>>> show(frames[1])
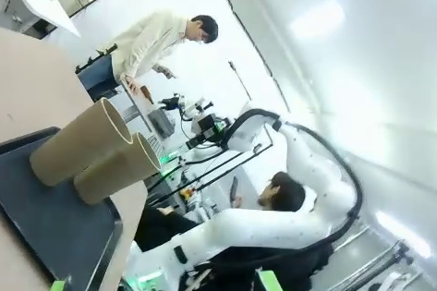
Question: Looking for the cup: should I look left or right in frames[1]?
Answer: Left

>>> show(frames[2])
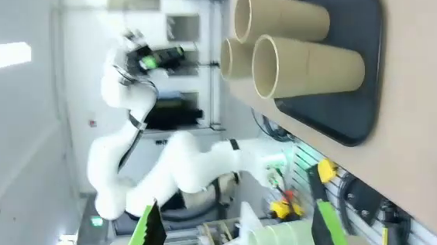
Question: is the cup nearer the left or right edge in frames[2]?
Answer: Right

